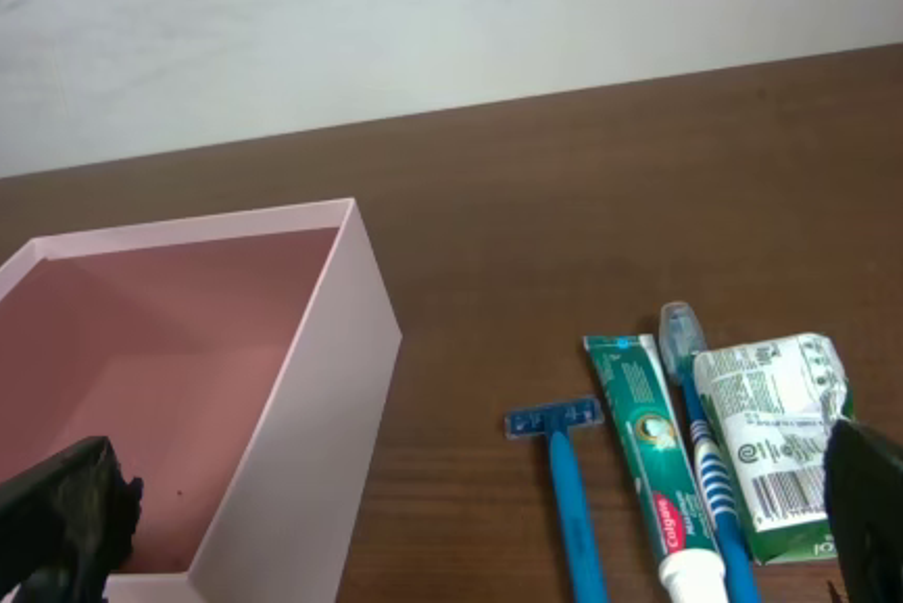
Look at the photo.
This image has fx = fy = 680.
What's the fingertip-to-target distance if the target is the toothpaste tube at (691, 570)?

17 centimeters

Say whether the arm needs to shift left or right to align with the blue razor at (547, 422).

Right

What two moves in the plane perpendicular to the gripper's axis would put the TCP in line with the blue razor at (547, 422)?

Right by 4 centimeters, down by 13 centimeters

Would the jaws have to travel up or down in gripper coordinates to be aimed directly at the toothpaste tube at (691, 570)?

Down

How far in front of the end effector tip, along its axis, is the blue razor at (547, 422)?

16 centimeters

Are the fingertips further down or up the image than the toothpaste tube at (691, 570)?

Up

